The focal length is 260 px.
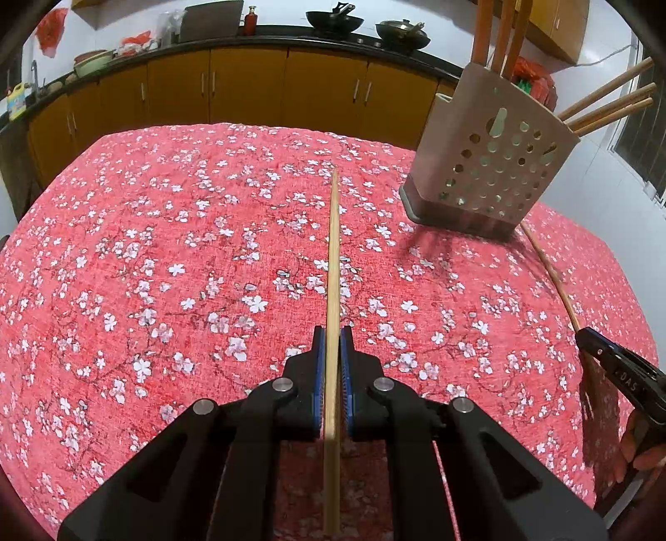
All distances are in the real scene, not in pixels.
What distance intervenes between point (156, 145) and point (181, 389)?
0.29m

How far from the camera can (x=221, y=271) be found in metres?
0.14

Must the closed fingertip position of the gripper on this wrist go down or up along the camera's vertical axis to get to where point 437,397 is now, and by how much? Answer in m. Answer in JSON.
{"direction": "down", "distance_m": 0.034}

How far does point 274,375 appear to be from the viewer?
0.11 meters

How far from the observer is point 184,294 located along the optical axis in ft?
0.42

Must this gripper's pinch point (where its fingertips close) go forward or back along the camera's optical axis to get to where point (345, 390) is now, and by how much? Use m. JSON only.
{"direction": "back", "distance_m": 0.054}

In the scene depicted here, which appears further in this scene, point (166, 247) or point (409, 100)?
point (409, 100)

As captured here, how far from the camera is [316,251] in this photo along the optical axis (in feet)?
0.55

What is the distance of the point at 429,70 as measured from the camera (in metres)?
0.92

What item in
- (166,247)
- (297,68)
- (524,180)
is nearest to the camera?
(166,247)

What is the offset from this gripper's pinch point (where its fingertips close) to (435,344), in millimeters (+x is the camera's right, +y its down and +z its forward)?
(62, 9, 9)

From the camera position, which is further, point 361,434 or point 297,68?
point 297,68

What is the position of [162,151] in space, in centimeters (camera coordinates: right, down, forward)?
(-19.4, -13.6, 22.4)

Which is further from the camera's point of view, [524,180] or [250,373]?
[524,180]

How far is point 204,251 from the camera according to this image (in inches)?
5.93

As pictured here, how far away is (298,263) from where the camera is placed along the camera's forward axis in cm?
15.9

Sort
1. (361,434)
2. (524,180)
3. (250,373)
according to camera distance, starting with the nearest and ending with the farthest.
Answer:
(361,434), (250,373), (524,180)

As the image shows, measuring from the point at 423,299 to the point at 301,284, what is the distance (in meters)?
0.08

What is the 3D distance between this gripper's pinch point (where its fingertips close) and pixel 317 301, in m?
0.02

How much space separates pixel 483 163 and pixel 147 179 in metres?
0.29

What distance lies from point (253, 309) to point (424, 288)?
11.0 cm

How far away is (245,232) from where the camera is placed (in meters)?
0.17

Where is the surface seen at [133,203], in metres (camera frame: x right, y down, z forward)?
(-0.170, -0.057, 0.166)

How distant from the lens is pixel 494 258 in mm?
206

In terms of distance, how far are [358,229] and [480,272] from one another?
0.11m

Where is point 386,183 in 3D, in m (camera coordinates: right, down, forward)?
(0.054, -0.088, 0.245)
